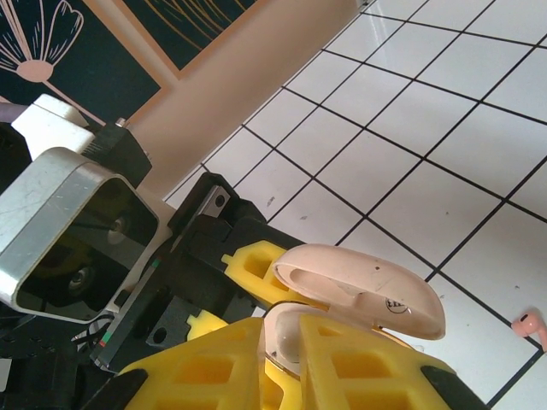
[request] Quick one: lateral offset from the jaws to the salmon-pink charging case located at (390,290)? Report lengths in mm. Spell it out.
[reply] right by twenty-nine millimetres
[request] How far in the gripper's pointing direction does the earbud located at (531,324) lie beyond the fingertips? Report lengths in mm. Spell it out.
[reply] one hundred thirty-six millimetres
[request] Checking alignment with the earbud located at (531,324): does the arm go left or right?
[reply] right
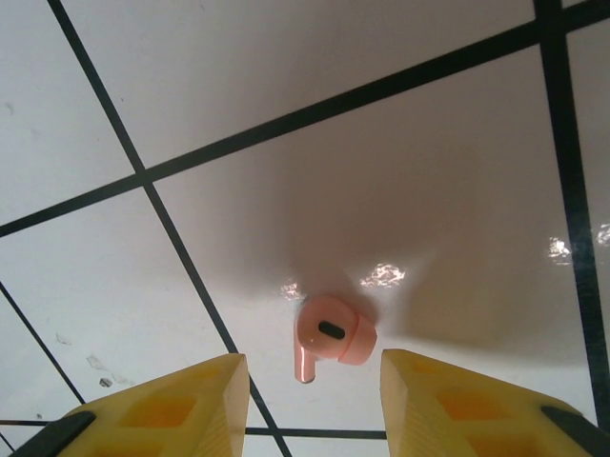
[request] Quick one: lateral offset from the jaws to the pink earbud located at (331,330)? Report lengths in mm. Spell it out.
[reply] right by five millimetres
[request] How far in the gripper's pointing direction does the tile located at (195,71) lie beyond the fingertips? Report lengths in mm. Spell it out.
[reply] twenty-eight millimetres
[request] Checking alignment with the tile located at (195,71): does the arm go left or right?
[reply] left
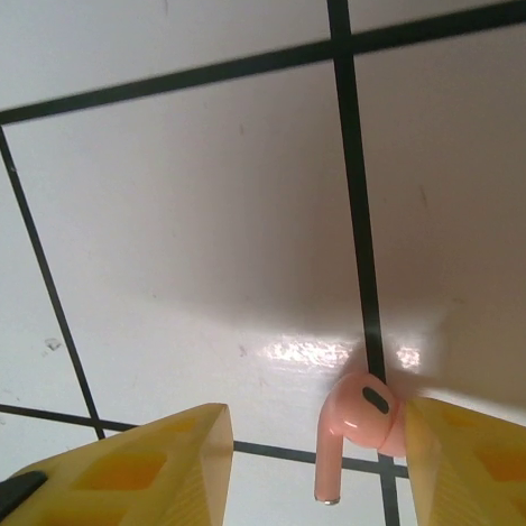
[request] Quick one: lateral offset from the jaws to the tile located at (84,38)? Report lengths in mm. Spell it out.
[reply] left by fifty-four millimetres
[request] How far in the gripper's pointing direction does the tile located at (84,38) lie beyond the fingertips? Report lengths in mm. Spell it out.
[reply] forty-seven millimetres
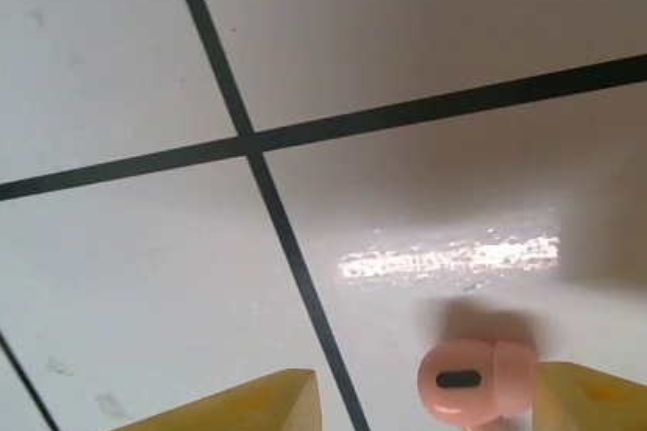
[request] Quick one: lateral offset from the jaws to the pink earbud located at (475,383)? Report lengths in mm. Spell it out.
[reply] right by nine millimetres
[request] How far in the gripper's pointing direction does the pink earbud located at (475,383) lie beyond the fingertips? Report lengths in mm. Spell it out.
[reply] twelve millimetres
